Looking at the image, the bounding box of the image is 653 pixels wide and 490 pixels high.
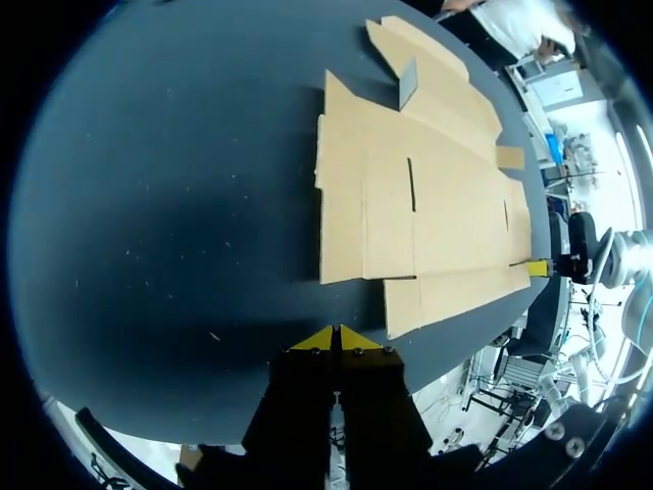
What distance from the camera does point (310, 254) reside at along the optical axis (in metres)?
0.120

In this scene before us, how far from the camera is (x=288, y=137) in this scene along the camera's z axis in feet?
0.379

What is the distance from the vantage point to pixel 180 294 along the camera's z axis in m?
0.090

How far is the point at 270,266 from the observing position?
0.364ft

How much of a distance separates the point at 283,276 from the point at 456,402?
7.229 ft

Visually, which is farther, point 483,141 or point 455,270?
point 483,141

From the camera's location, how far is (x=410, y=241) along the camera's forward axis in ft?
0.489

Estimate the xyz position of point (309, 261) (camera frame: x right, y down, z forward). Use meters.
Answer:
(-0.015, 0.005, 0.120)

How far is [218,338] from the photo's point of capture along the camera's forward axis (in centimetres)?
9.8

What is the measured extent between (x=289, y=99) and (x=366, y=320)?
0.513 feet

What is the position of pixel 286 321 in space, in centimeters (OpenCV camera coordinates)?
(-2.8, 3.8, 11.3)

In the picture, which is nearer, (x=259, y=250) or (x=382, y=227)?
(x=259, y=250)

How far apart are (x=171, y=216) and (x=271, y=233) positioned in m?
0.058

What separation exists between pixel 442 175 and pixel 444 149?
0.105 ft

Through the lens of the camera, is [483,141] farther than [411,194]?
Yes

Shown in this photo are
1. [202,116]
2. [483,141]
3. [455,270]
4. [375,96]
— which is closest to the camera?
[202,116]

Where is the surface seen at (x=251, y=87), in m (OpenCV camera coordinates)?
(-0.057, -0.111, 0.104)

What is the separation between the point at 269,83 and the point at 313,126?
49mm

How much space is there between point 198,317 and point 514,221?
0.390 metres

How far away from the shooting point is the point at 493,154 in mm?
225

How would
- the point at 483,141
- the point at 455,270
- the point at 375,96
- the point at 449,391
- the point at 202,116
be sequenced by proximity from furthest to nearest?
1. the point at 449,391
2. the point at 483,141
3. the point at 455,270
4. the point at 375,96
5. the point at 202,116

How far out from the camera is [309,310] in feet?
0.391

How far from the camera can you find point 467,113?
20.4cm
